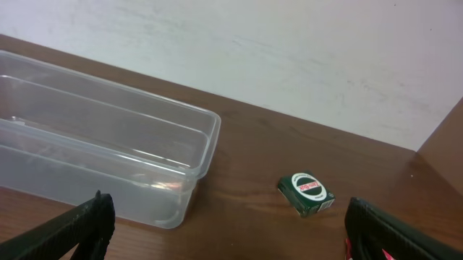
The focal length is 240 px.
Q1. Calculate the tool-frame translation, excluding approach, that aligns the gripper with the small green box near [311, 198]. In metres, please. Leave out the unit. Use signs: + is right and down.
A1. [0.116, 0.159]

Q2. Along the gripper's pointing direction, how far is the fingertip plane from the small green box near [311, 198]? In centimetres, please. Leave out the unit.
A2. 19.3

